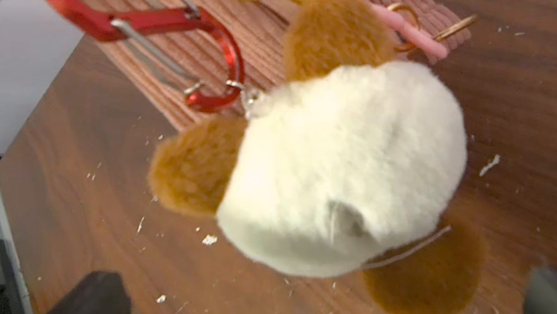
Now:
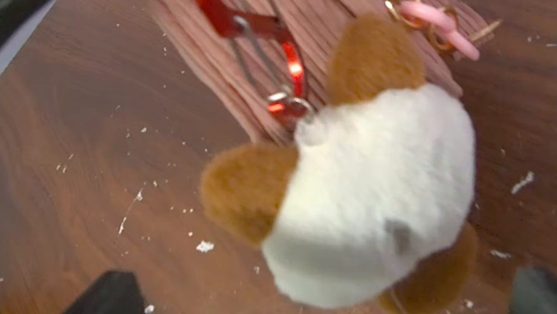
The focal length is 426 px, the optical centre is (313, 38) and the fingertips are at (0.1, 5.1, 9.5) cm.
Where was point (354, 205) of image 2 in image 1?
[292, 182]
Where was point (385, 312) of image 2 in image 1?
[362, 292]
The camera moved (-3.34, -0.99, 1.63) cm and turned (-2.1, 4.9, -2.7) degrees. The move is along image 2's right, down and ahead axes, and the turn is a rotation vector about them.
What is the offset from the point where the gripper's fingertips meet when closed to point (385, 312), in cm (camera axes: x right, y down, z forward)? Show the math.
Same point in image 1: (362, 292)
Lens distortion: small
Corrected for the turn = (362, 292) rotated by (2.1, -4.9, 2.7) degrees = (313, 271)
Disparity in x = 313 - 385 = -72 px
Pixels from centre = 313 - 313 = 0 px
Depth = (focal length · move right - pixels from centre · move ahead) / disparity = (426 · (-3.34) - 0 · 1.63) / (-72) = (-1422.84 - 0) / (-72) = -1422.84 / (-72) = 19.8 cm
Right of the camera ≈ 3.3 cm
Down from the camera ≈ 11.9 cm
Offset = (right, down, depth) - fingertips = (3.3, 11.9, 19.8) - (0.1, 5.1, 9.5) = (3.2, 6.8, 10.3) cm
Would closing now pinch that exact spot? no
